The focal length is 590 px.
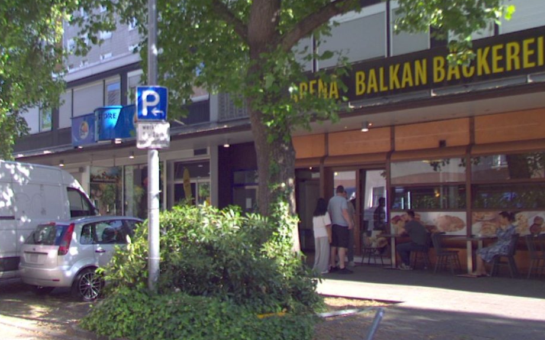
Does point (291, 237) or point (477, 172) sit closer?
point (291, 237)

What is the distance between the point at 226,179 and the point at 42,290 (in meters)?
8.85

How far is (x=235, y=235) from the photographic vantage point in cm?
727

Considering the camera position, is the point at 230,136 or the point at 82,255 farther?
the point at 230,136

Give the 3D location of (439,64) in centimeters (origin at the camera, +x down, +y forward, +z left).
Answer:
(-199, 1199, -320)

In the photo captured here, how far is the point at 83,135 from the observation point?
19562 mm

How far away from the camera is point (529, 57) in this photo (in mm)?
11098

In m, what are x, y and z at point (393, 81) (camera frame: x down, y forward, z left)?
(-1.77, 12.71, -2.48)

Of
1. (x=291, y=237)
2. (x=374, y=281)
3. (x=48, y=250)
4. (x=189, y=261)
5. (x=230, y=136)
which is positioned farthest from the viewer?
(x=230, y=136)

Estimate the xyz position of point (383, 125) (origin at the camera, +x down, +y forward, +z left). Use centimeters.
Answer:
(-104, 1482, -266)

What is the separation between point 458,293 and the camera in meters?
10.5

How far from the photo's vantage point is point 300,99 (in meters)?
8.73

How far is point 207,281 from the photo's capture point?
7.40 metres

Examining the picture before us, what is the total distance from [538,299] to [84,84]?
1890cm

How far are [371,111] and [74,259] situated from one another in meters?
6.91

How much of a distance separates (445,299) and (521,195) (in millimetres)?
6294

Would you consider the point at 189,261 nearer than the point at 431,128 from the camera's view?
Yes

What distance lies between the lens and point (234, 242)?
23.6 feet

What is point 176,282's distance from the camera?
731 centimetres

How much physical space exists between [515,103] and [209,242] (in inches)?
314

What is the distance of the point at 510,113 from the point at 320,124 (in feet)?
19.2

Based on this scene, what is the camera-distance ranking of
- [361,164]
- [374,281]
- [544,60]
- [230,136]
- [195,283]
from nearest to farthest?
1. [195,283]
2. [544,60]
3. [374,281]
4. [361,164]
5. [230,136]

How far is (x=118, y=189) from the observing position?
24.1m
